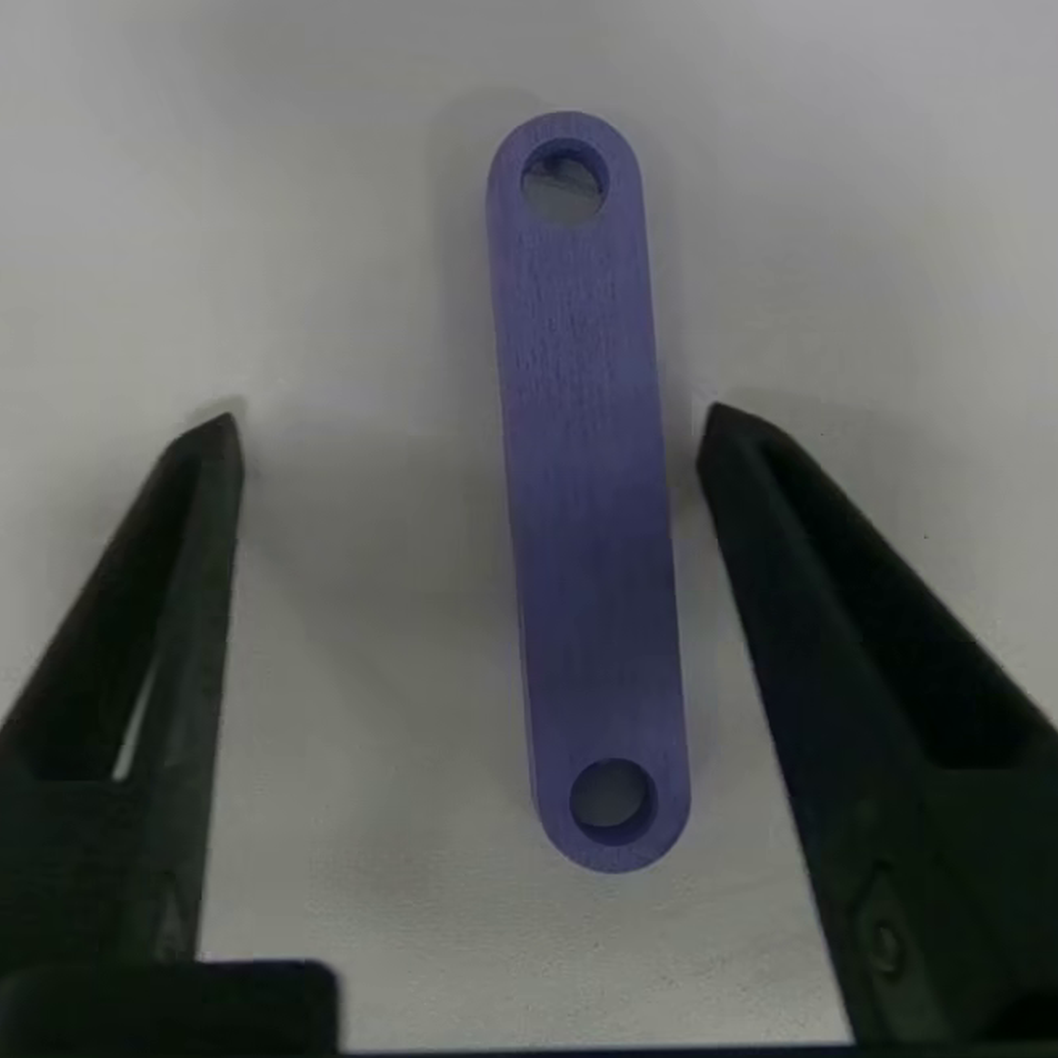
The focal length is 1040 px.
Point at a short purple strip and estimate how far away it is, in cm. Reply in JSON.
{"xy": [587, 494], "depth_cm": 11.4}
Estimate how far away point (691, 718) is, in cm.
12.0
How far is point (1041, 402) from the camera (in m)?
0.12
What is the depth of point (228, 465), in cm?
10.9
